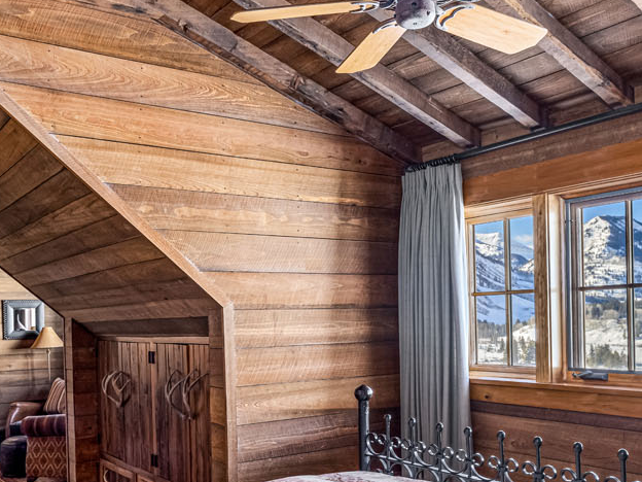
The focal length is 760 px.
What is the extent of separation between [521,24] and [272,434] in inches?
80.7

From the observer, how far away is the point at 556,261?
3.45 metres

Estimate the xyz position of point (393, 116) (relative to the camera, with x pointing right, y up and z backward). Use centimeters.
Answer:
(35, 59, -380)

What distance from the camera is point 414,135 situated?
394 cm

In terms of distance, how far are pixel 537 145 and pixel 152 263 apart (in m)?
1.77

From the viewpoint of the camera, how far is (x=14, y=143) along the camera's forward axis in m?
2.95

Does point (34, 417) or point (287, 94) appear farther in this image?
point (34, 417)

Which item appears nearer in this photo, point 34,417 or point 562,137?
point 562,137

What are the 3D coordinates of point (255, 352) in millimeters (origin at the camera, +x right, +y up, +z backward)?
(-295, -507, -3367)

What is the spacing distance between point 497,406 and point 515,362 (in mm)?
240

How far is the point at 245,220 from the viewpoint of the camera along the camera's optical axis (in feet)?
11.1

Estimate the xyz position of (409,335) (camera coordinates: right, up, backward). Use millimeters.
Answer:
(438, -474, -3751)

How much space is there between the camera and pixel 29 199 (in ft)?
11.0

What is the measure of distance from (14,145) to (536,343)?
2379 mm

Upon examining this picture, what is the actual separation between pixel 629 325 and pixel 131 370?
260 centimetres

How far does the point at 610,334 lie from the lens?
3.27m

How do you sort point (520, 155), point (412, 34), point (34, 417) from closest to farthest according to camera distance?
1. point (412, 34)
2. point (520, 155)
3. point (34, 417)

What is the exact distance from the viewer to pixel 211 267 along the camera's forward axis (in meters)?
3.25

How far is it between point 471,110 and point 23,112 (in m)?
1.94

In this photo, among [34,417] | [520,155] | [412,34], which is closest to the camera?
[412,34]

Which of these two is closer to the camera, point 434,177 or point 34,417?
point 434,177

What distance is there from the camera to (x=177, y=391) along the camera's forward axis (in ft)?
11.9

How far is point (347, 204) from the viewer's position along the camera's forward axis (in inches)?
149
